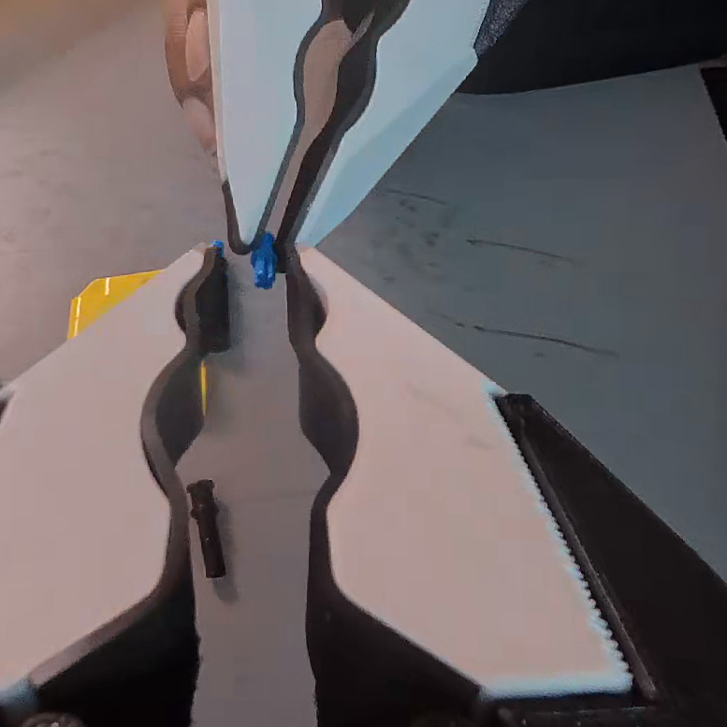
The Euclidean distance from the blue pin at (264, 261) to the spot at pixel (604, 302) measures 141 millimetres.
Measured from the camera, the farther of the spot at pixel (405, 630) and the blue pin at (264, 261) is the blue pin at (264, 261).
The spot at pixel (529, 89) appears at a camera distance of 317 millimetres.
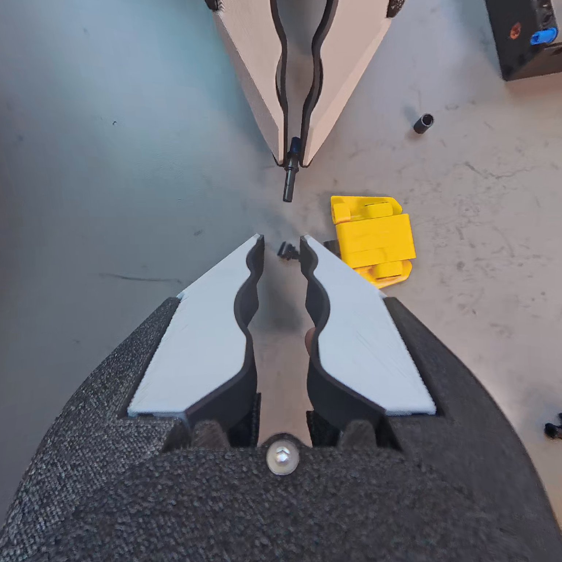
The Euclidean distance from the spot at pixel (44, 195) to the black bush at (423, 123) measures 201 millimetres.
Measured from the camera, the farther of the black bush at (423, 123) and the spot at pixel (318, 313) is the black bush at (423, 123).
The spot at pixel (556, 99) appears at a camera distance of 161 millimetres.
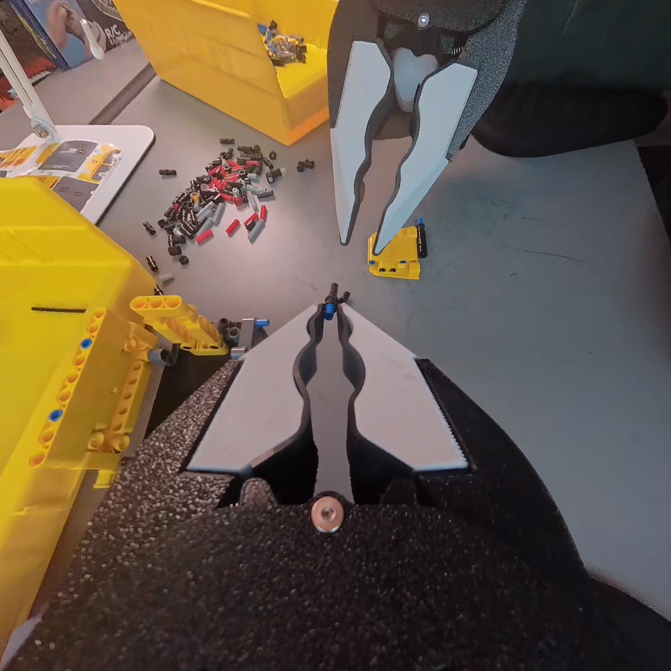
The Euclidean distance from the spot at pixel (397, 409) to the grey table at (526, 308) measures 178 millimetres.
Measured from the camera, the farther of the spot at pixel (511, 485) and the grey table at (526, 308) is the grey table at (526, 308).
The spot at pixel (650, 209) appears at a camera distance of 233 millimetres.
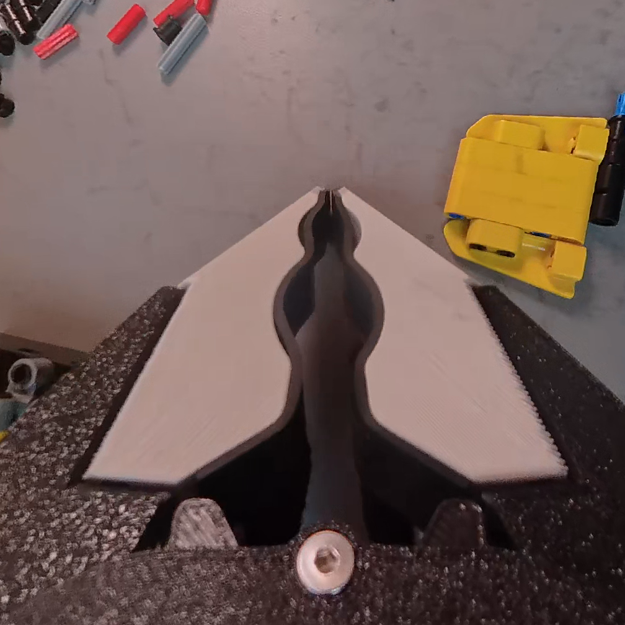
The Euclidean distance from the spot at pixel (78, 83) to the spot at pixel (261, 350) measures 144 millimetres.
Measured from the camera, the farther of the spot at pixel (504, 77) and the spot at pixel (78, 83) is the spot at pixel (78, 83).
The spot at pixel (514, 413) appears at a camera distance of 74 millimetres.
